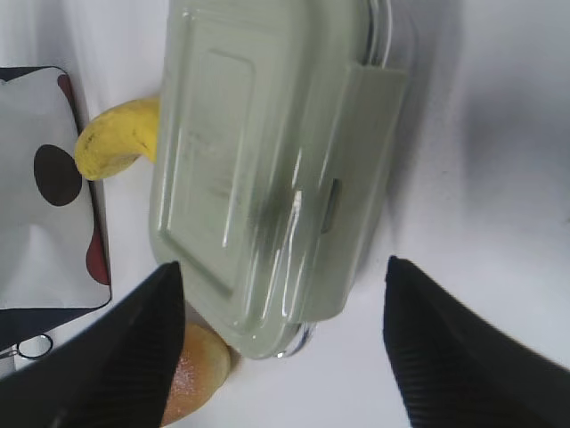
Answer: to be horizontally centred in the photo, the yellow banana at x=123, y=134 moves right.
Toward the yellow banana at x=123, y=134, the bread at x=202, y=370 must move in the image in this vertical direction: up.
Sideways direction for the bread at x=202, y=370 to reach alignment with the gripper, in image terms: right.
